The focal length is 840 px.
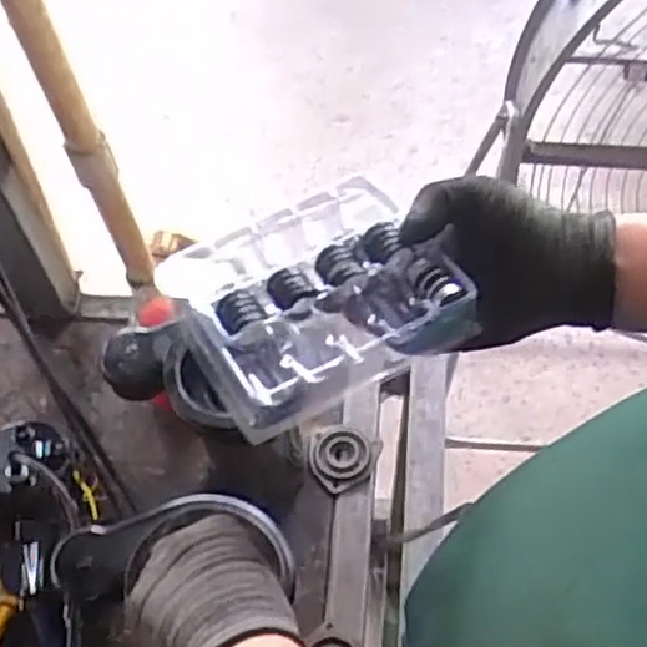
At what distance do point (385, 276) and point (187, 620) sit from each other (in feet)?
0.801

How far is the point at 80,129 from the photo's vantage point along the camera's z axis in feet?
2.543

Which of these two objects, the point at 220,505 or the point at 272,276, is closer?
the point at 272,276

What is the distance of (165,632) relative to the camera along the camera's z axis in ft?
1.567

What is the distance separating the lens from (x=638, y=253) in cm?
52.7

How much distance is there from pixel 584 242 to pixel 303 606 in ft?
1.322

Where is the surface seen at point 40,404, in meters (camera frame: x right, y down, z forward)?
(-0.303, 0.087, 0.882)

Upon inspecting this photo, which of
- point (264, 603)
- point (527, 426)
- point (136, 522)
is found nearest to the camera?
point (264, 603)

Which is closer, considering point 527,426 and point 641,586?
point 641,586

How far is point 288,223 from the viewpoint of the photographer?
587 mm

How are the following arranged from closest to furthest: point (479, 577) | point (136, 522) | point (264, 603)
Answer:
1. point (479, 577)
2. point (264, 603)
3. point (136, 522)

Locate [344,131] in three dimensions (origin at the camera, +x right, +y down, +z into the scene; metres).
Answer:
(0.056, -0.528, 2.391)

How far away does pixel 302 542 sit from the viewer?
766 millimetres

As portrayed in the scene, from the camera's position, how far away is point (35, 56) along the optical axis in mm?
707

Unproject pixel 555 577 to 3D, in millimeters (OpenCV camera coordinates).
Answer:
(102, 112, 367)

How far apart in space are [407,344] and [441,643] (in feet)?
0.591

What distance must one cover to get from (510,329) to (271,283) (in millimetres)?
156

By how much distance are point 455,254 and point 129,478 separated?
0.459 meters

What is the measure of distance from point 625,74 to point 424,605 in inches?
35.91

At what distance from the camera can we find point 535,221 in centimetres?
53.5

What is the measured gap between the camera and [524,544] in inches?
16.25

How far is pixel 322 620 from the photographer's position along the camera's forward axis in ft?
2.380

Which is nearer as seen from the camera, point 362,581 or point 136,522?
point 136,522
